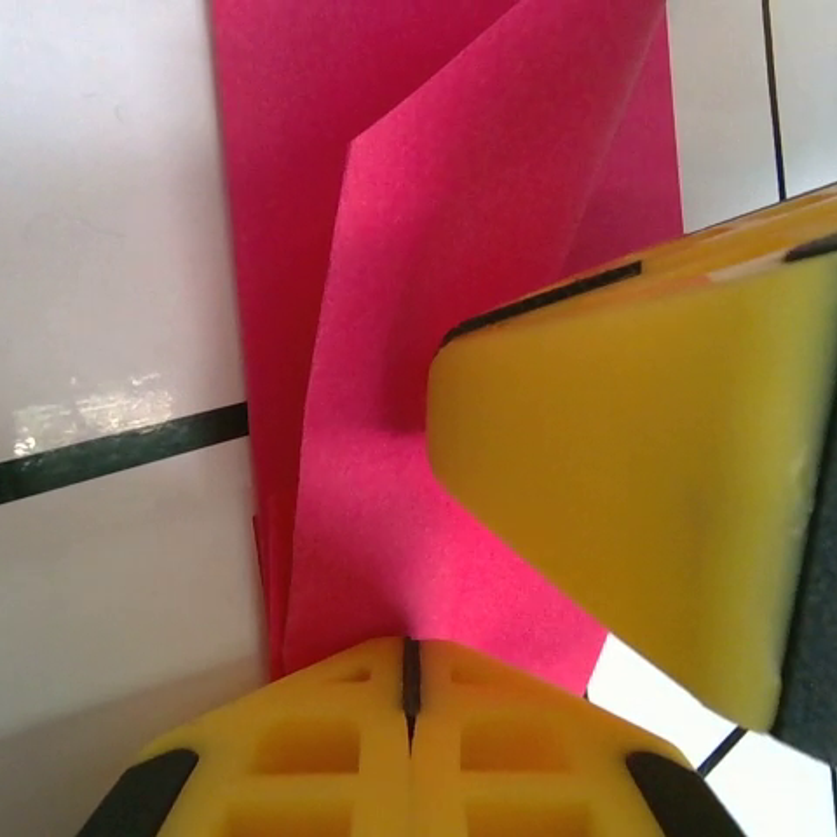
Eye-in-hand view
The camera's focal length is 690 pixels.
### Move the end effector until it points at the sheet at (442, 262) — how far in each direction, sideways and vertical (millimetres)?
Right 4 millimetres and up 51 millimetres.

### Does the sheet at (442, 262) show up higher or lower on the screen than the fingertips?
Higher.

